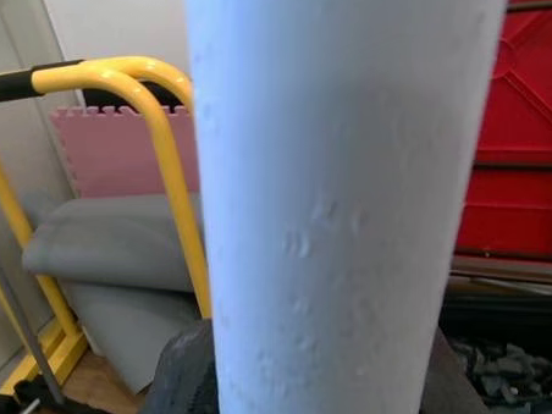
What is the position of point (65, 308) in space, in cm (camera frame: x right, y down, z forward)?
(-54.3, 26.1, 123.5)

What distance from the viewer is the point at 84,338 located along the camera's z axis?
4.234ft

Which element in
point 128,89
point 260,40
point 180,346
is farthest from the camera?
point 128,89

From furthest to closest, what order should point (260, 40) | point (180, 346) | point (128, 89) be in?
point (128, 89), point (180, 346), point (260, 40)

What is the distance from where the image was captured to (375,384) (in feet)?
0.201

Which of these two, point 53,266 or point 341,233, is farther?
point 53,266

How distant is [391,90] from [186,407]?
4.6 cm

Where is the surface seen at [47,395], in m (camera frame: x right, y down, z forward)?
(-0.530, 0.435, 1.095)

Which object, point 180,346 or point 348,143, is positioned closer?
point 348,143

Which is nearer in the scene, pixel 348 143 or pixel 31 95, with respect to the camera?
pixel 348 143

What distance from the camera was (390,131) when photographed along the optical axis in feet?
0.166

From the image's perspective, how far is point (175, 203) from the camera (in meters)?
0.935

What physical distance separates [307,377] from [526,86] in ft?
3.333

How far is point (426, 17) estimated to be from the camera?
4.7 cm

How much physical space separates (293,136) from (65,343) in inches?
54.18

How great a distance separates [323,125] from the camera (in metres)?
0.050

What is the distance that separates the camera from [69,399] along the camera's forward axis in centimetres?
108.1

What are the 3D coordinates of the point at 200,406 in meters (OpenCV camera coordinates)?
(-0.010, 0.026, 0.064)

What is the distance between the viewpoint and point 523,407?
780 millimetres

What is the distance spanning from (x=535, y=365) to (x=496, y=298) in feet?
0.391

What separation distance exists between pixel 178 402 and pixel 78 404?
1.168 metres

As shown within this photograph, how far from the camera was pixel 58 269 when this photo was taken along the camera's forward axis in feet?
3.492
